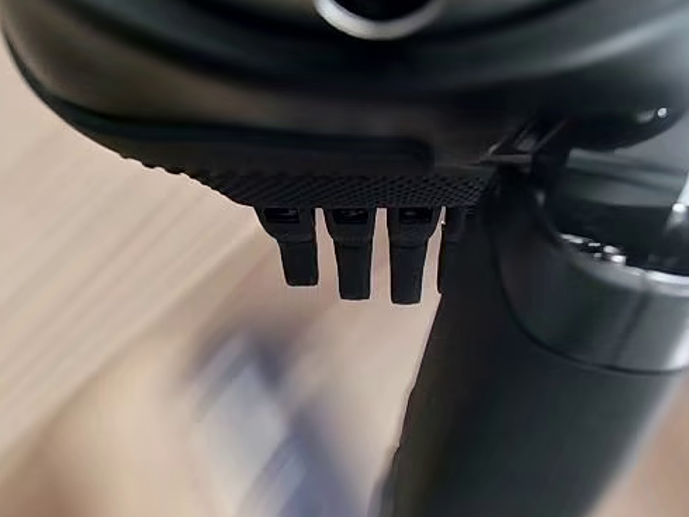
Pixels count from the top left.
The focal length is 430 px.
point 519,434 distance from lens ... 64 mm
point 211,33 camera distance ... 47 mm
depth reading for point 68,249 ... 297 mm
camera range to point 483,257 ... 64 mm
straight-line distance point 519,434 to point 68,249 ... 312 mm
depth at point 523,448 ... 65 mm
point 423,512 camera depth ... 81 mm
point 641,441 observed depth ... 62 mm
